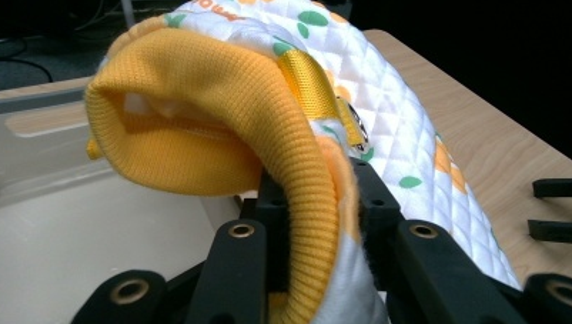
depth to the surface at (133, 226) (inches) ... 11
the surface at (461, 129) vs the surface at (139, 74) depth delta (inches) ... 14
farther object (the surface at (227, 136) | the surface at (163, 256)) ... surface at (163, 256)
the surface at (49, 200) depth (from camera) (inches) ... 11
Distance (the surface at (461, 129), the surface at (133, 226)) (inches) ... 18
